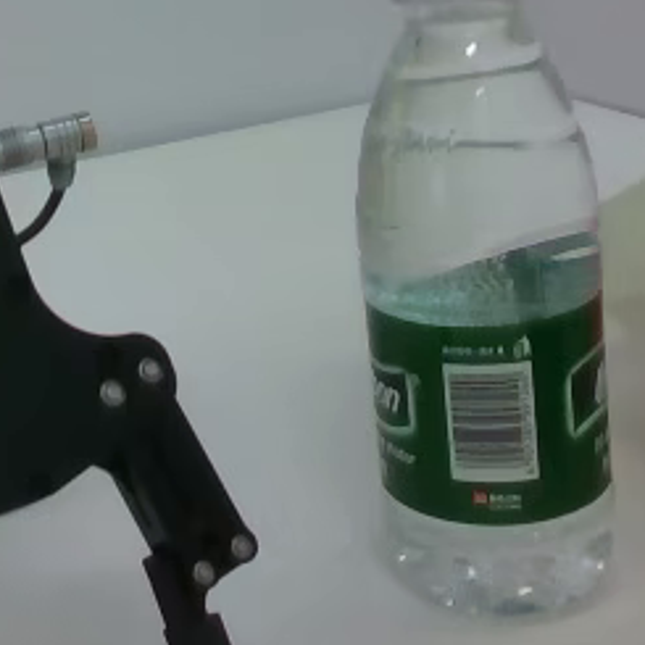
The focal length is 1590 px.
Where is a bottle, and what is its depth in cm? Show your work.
Pixel: (475, 209)
Edge pixels: (364, 272), (597, 256)
Size in the image = √((597 - 364)² + (272 - 256)²) = 234 px
Physical size ≈ 5.7 cm
Depth = focal length × physical size / size in the image = 1590 × 5.7 / 234 = 38.7 cm
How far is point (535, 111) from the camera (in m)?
0.387
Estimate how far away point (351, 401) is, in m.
0.555
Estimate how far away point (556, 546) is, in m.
0.403
